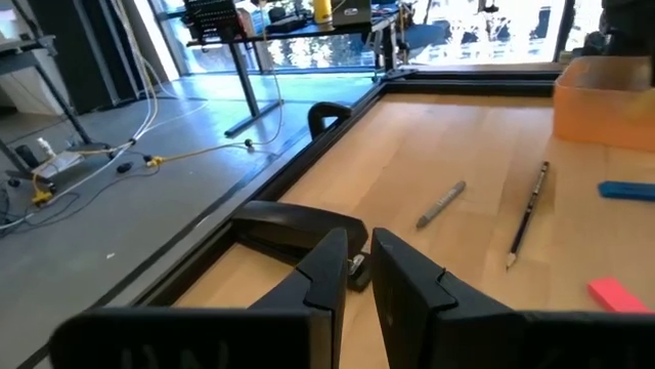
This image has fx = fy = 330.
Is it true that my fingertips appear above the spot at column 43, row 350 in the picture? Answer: Yes.
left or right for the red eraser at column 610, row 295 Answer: Right, judging by the image.
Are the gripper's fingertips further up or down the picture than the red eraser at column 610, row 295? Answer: In the picture, the gripper's fingertips appear further up.
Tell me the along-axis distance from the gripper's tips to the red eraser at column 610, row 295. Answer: It's 9.9 centimetres.
